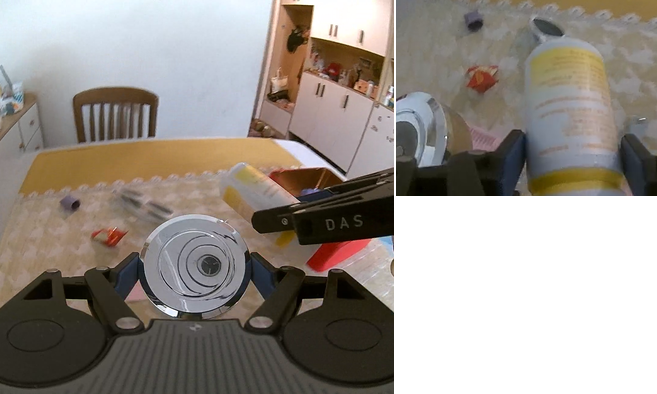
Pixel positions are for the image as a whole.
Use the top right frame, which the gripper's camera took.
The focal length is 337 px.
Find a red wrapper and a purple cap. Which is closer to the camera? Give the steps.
Red wrapper: pixel (480, 76), depth ≈ 33.0 cm
Purple cap: pixel (473, 20), depth ≈ 40.6 cm
Depths: 33.0 < 40.6
Closer to the camera: red wrapper
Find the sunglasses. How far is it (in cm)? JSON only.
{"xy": [546, 26], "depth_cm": 38.4}
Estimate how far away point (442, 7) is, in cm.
46.1
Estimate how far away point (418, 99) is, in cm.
16.8
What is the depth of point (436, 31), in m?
0.42
